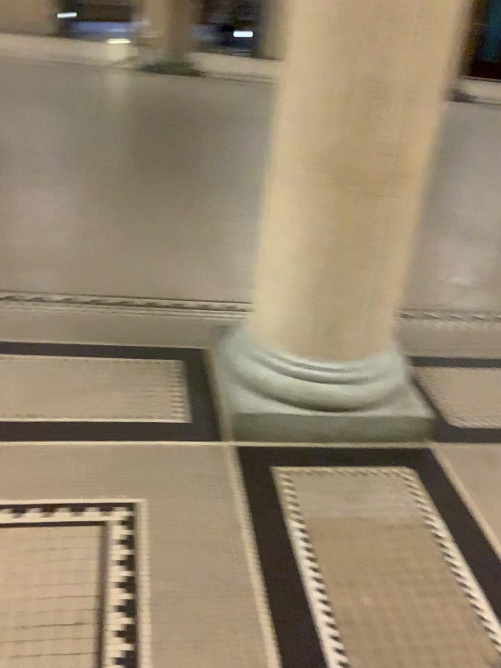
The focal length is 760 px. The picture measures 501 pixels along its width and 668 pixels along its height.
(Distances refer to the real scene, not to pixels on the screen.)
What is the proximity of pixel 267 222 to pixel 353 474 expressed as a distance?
0.88 meters

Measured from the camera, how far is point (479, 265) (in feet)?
15.2

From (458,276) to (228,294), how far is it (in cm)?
149

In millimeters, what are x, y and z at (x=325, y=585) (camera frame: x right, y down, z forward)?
(199, 666, 2000)

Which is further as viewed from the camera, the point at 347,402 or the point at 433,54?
the point at 347,402

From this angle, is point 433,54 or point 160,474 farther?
point 160,474

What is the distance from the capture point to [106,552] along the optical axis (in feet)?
6.62

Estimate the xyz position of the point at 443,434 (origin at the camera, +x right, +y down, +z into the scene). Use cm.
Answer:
(71, 37, 278)

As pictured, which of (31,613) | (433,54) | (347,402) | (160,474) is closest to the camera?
(31,613)

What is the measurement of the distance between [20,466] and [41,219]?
2.56 metres

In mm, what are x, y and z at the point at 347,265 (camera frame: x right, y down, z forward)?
(311, -219, 2464)

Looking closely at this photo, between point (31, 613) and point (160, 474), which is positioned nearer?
point (31, 613)

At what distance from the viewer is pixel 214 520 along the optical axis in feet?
7.22

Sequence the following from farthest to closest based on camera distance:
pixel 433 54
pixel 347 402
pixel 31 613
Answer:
pixel 347 402 > pixel 433 54 > pixel 31 613

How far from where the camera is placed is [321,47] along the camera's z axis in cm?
225

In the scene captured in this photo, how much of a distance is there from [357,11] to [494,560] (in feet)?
5.27

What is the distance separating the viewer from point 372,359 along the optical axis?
2.63 metres

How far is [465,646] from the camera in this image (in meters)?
1.86

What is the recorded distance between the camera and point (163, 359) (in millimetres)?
3083

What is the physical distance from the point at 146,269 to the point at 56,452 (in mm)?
1696

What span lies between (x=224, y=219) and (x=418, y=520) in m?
2.89

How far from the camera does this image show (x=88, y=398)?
272cm

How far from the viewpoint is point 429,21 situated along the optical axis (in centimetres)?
217
